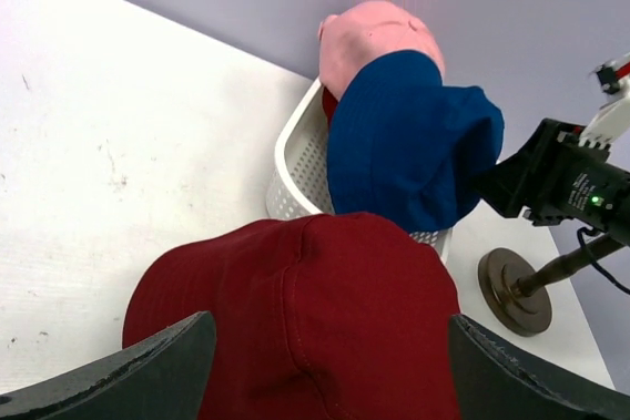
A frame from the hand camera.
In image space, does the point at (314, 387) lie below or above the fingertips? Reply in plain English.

The point at (314, 387) appears below the fingertips in the photo.

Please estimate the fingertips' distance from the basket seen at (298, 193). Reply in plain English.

Looks like 30.5 cm.

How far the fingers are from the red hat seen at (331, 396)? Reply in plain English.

Roughly 7.3 cm.

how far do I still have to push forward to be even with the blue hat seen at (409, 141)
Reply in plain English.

That'd be 30.7 cm.

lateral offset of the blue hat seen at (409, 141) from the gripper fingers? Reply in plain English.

6.5 cm right, more or less.

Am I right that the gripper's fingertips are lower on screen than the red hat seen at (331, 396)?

No.

